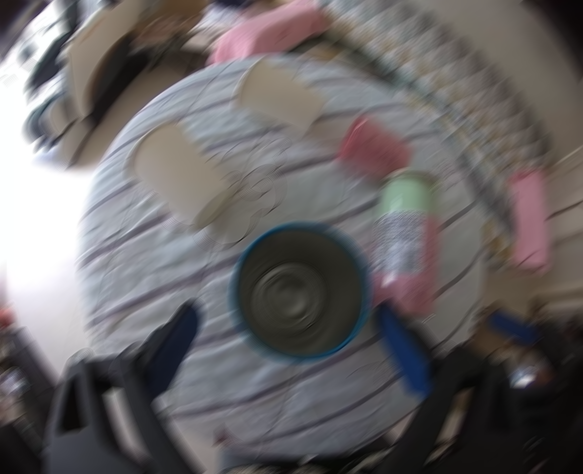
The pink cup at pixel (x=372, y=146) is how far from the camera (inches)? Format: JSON {"value_in": 7.4}
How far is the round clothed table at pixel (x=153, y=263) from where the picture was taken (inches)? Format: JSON {"value_in": 7.6}
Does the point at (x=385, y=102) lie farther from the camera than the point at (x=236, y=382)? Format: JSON {"value": true}
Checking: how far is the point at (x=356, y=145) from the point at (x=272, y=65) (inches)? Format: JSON {"value_in": 4.9}
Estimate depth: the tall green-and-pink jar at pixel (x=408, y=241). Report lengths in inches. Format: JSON {"value_in": 6.5}
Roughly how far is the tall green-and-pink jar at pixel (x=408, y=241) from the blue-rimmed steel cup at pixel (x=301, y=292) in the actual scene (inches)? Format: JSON {"value_in": 3.9}
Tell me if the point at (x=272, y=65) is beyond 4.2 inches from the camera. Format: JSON {"value": true}
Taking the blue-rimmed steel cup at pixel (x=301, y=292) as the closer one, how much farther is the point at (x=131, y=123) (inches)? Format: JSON {"value_in": 1.8}
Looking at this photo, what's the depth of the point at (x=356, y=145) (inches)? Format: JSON {"value_in": 7.4}
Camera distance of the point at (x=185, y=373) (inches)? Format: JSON {"value_in": 6.8}
